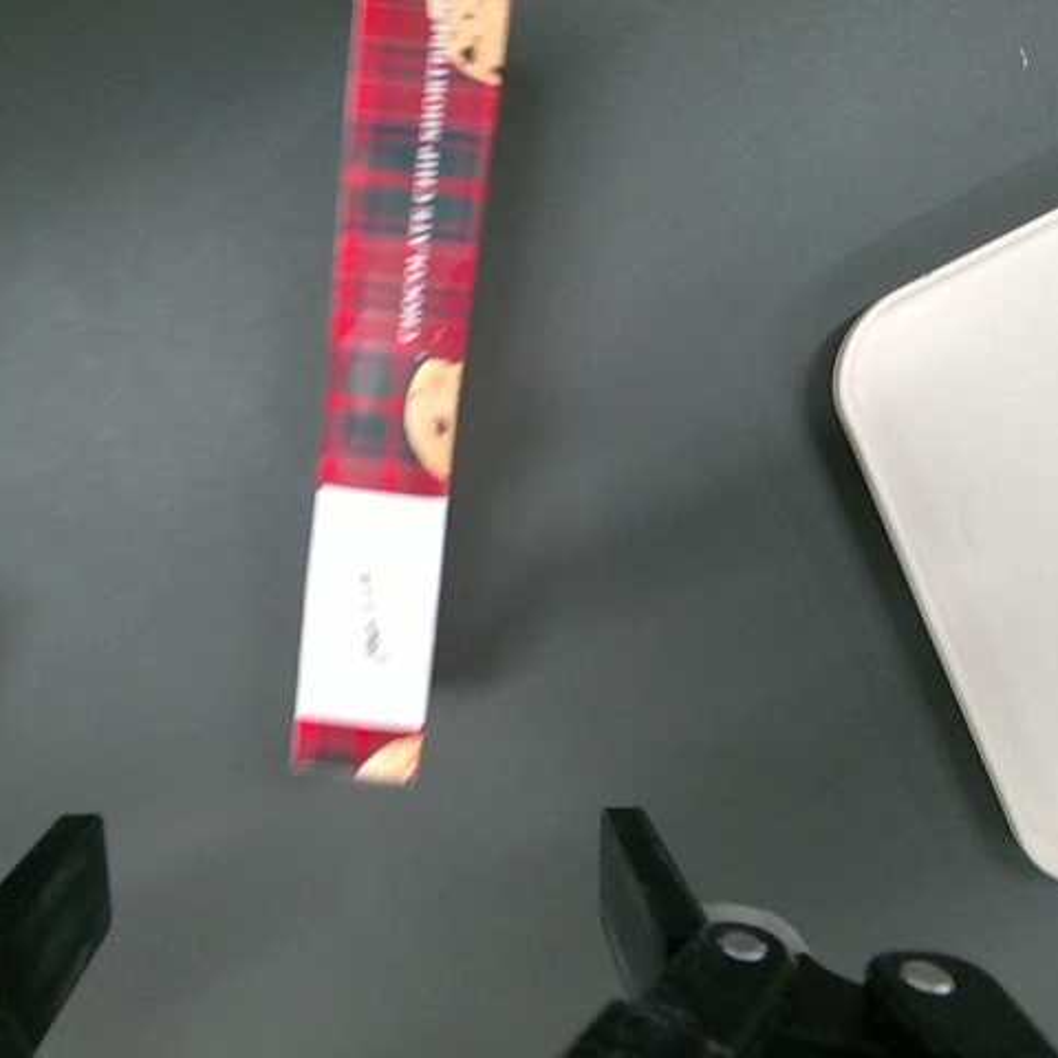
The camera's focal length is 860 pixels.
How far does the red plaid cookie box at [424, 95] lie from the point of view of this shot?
Around 23.1 cm.

